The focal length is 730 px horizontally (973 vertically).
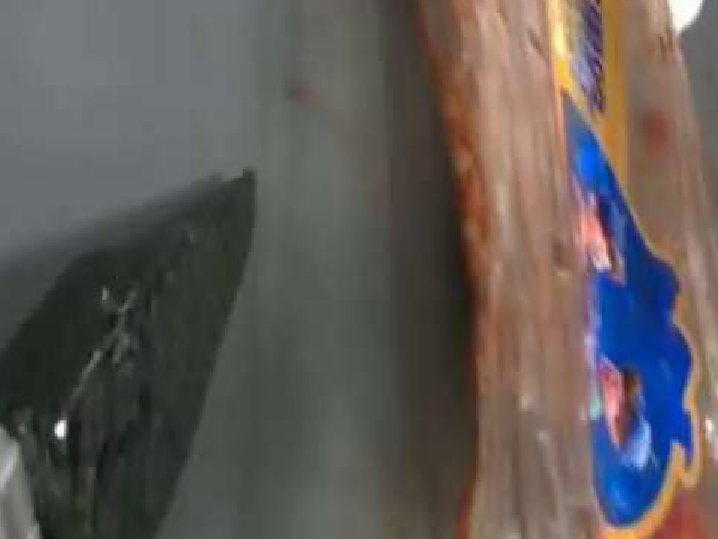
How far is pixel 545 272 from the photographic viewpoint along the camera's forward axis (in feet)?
0.389

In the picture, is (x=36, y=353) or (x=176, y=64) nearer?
(x=36, y=353)

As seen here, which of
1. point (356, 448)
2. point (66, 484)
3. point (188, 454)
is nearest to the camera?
point (66, 484)

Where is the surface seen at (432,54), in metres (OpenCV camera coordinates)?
(0.017, -0.039, 0.170)

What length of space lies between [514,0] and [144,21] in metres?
0.063

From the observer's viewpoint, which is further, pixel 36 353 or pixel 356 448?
pixel 356 448

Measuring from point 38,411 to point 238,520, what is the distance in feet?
0.119

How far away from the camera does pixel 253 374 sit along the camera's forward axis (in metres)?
0.118

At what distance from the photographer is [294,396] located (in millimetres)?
122

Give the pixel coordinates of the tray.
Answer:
(572,172)

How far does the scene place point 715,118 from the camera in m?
0.317

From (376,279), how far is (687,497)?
0.069 metres

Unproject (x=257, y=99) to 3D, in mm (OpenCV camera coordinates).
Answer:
(-18, -23, 134)

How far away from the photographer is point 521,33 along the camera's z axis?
0.418 feet

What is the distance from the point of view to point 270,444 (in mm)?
116

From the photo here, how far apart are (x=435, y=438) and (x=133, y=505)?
0.063m

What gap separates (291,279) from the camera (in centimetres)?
12.8

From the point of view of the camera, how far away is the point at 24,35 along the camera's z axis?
108mm
